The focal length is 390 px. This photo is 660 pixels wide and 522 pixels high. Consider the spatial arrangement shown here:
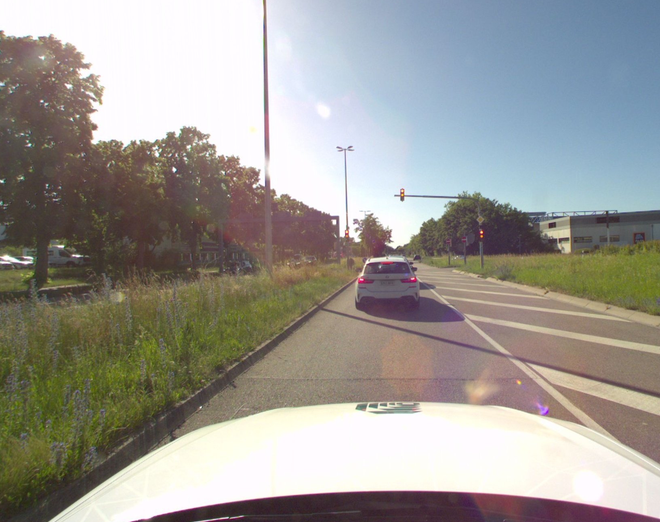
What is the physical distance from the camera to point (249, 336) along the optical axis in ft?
22.3

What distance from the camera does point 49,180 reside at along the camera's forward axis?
28.7 m

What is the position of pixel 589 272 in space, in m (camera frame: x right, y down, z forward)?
(10.78, 0.47, 14.92)

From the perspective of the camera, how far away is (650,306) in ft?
26.0

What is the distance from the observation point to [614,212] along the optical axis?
2719 inches

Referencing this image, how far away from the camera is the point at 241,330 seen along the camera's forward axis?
7.10 m

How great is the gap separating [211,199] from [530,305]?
41.3 m

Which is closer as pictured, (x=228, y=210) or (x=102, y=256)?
(x=102, y=256)

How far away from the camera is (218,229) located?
4594 centimetres

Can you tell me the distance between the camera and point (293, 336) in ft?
25.5

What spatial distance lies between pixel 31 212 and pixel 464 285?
27485 mm

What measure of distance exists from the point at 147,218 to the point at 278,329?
29967 millimetres

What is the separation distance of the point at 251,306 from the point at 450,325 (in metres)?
4.44

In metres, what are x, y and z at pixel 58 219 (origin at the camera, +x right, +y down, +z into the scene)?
(-18.31, -2.86, 29.71)

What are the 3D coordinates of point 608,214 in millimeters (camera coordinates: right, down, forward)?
(54579, -8876, 69792)

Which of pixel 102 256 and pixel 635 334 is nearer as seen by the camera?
pixel 635 334

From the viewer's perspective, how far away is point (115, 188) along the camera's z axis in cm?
3169

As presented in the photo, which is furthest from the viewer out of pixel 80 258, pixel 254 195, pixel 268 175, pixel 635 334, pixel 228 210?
pixel 254 195

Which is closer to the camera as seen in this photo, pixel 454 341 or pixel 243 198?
pixel 454 341

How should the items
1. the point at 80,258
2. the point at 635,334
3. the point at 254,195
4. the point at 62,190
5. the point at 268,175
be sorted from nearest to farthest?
the point at 635,334 < the point at 268,175 < the point at 62,190 < the point at 80,258 < the point at 254,195

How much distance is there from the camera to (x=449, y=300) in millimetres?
12454

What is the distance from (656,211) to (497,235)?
28606 millimetres

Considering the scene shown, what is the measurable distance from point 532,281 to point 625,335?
31.2ft
